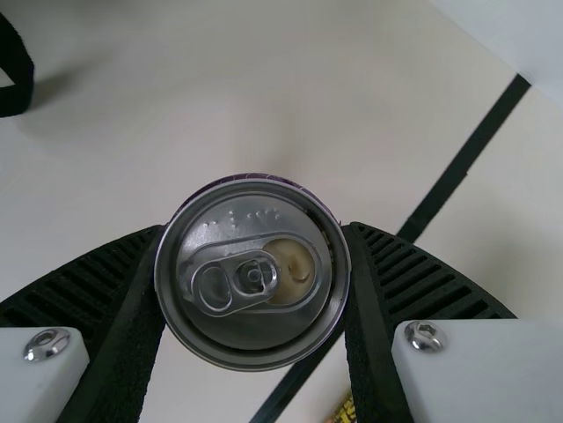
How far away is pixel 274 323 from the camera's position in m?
0.098

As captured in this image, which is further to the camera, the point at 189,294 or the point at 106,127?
the point at 106,127

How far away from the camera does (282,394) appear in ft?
0.992

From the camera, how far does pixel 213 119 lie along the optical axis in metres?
0.321

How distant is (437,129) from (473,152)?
4.1 cm

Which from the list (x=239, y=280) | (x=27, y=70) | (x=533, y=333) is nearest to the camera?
(x=533, y=333)

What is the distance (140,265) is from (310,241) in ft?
0.157

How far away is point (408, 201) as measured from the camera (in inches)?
12.74

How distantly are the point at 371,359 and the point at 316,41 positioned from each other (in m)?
0.329

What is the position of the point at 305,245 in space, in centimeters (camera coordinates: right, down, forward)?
(0.7, 1.0, 9.8)

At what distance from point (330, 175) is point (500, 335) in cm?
26.5

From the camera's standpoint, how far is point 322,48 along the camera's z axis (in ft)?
1.092

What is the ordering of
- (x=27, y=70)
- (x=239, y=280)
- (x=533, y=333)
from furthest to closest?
(x=27, y=70)
(x=239, y=280)
(x=533, y=333)

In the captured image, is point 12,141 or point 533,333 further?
point 12,141

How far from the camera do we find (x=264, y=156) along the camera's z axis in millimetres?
320

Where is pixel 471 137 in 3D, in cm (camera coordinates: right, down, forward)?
(18.4, -7.2, 33.2)

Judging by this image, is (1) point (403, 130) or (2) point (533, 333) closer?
(2) point (533, 333)

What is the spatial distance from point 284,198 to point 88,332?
5.8 cm

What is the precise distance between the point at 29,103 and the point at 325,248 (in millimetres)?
338

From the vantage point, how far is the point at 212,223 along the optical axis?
0.324 feet

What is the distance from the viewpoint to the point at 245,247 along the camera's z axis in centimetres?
9.7

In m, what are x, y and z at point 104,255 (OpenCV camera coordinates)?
(-0.049, 0.012, 0.096)

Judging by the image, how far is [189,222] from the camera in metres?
0.099
